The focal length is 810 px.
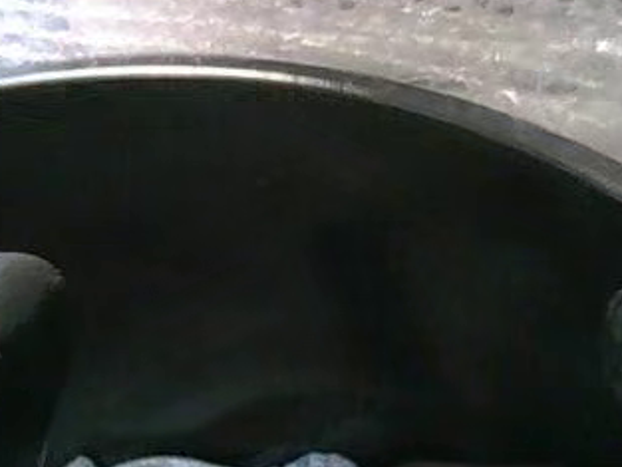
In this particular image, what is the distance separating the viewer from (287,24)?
204 mm

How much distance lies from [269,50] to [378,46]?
0.029 m

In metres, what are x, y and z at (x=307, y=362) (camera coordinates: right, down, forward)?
(-0.001, 0.045, 0.281)

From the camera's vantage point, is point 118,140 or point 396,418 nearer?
point 118,140

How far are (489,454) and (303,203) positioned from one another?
0.327 ft

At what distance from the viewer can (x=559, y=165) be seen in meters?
0.184

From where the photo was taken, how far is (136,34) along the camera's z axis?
214mm

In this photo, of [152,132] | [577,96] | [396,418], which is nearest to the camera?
[577,96]

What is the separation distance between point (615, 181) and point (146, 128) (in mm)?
123

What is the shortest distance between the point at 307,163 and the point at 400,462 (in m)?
0.119

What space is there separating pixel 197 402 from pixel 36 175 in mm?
111

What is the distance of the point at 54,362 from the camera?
9.3cm

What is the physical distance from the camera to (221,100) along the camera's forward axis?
0.720 feet

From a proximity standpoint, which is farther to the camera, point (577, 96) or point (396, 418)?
point (396, 418)

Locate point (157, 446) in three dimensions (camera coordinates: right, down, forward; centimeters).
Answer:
(-5.8, 8.2, 31.1)

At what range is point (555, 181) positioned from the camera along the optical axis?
186 mm

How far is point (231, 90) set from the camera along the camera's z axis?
21.7cm

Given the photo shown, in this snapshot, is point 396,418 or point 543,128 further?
point 396,418

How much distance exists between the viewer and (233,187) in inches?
9.30

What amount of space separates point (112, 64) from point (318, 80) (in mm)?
57

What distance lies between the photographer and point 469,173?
0.202 m

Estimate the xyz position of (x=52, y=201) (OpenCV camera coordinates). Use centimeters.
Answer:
(-7.7, -0.9, 23.8)

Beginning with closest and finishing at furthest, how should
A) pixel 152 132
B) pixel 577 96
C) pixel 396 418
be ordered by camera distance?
pixel 577 96 → pixel 152 132 → pixel 396 418
